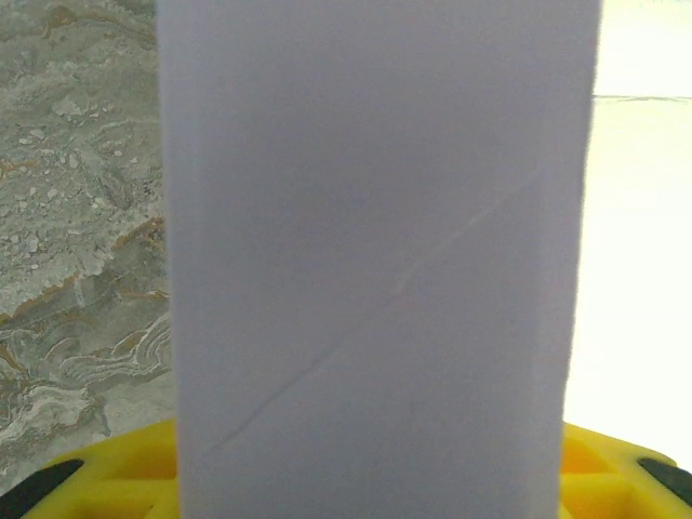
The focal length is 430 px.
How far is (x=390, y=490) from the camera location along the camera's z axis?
0.195 ft

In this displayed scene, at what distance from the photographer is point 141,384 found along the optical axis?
0.183 m

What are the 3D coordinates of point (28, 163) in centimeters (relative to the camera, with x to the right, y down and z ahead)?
(-13.1, -3.9, 17.0)

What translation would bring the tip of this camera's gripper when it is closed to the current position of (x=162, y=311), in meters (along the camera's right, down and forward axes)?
(-0.081, -0.013, 0.086)

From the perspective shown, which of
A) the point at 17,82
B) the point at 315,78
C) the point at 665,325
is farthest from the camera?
the point at 665,325

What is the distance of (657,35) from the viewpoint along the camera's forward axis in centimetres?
17.9

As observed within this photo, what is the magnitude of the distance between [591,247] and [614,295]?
0.025m

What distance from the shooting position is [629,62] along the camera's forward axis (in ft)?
0.588

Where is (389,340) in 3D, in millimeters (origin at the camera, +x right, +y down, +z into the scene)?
(5, 11, 58)

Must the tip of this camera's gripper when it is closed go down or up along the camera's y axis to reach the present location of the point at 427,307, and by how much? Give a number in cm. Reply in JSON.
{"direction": "up", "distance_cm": 2.8}

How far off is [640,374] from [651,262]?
0.053 meters

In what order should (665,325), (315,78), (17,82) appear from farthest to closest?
(665,325) > (17,82) > (315,78)

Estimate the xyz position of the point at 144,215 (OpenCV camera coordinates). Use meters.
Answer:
(-0.086, -0.018, 0.174)

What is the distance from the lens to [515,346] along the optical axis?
6.0cm

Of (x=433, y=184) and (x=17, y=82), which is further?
(x=17, y=82)

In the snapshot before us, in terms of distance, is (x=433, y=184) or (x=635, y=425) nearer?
(x=433, y=184)

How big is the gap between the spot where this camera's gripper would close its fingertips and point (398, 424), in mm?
36

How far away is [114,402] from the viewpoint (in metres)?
0.183

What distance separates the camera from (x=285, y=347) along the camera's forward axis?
0.057 meters

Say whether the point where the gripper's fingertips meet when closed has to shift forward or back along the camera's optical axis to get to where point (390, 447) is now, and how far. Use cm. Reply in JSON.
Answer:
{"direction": "back", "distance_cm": 3.4}

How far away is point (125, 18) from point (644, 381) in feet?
0.902

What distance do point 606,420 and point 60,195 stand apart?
0.262 meters

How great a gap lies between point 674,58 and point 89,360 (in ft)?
0.926

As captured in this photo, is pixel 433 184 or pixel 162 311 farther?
pixel 162 311

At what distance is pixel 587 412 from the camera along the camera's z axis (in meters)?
0.197

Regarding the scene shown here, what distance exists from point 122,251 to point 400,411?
6.19 inches

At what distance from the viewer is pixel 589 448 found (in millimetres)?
67
